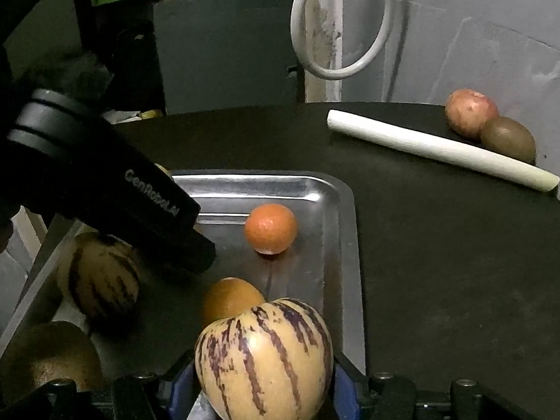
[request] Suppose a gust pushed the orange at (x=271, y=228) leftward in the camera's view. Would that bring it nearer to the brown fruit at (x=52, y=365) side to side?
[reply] yes
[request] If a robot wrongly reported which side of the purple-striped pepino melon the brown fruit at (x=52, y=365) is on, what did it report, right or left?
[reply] right
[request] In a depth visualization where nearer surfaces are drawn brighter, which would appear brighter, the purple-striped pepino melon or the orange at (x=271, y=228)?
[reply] the purple-striped pepino melon
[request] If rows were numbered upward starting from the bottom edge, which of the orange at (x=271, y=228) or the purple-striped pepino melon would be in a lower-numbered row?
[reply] the purple-striped pepino melon
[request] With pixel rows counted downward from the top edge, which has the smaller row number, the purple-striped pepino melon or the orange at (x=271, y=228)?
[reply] the orange
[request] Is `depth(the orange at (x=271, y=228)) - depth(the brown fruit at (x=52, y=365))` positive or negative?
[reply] positive
